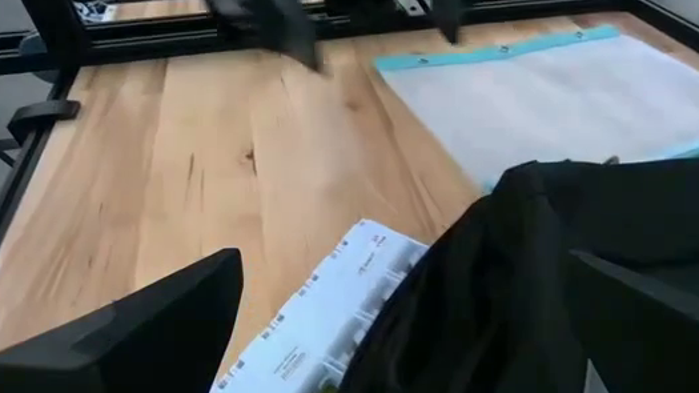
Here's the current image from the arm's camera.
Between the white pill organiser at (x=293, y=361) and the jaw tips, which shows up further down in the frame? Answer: The white pill organiser at (x=293, y=361)
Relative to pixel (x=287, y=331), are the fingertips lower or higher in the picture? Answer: Higher
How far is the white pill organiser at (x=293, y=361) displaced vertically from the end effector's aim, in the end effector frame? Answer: 10.1 centimeters down
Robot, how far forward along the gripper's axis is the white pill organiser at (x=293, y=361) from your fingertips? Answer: ~8.3 centimeters
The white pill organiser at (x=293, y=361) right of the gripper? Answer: No
